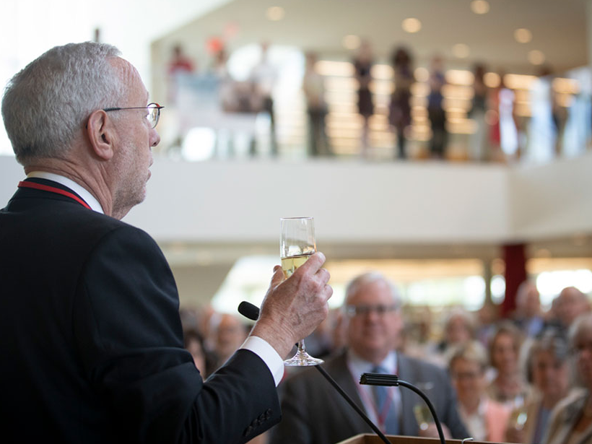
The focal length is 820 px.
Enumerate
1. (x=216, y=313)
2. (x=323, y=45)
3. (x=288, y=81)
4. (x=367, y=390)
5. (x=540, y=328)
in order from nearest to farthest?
(x=367, y=390)
(x=540, y=328)
(x=216, y=313)
(x=288, y=81)
(x=323, y=45)

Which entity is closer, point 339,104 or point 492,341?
point 492,341

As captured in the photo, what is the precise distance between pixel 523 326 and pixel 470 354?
3.58 metres

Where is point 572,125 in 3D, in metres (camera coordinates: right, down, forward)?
(3.75, -1.31, 11.01)

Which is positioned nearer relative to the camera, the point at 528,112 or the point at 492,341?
the point at 492,341

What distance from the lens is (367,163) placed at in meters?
11.1

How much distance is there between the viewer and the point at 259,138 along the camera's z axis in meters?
10.4

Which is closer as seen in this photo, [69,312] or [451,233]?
[69,312]

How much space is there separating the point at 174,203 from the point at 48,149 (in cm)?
858

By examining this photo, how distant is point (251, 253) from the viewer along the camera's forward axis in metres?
13.8

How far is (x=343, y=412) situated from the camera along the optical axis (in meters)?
3.06

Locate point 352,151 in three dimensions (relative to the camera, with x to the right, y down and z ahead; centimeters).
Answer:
(77, -96, 1112)

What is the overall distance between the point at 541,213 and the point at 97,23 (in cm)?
658

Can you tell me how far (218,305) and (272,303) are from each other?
16.1 m

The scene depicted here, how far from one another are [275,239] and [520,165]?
156 inches

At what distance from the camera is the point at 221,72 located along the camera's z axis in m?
10.1

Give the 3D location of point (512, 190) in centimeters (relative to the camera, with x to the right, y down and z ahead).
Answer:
(320, -46, 1203)

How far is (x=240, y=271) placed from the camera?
59.4 feet

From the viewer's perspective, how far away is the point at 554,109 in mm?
11064

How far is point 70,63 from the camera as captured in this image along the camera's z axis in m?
1.53

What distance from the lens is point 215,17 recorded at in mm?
14110

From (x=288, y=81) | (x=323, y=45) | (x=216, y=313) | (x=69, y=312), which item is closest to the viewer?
(x=69, y=312)

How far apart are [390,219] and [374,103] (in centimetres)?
159
